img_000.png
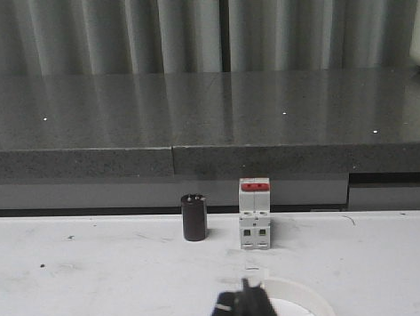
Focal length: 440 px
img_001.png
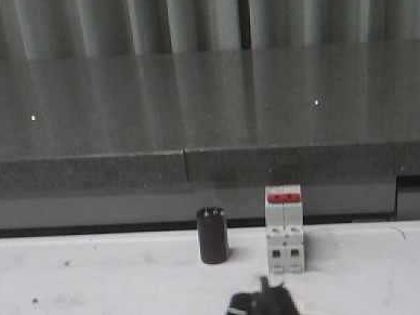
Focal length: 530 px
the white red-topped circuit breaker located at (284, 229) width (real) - 3.4 cm
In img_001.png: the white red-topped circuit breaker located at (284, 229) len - 8.4 cm
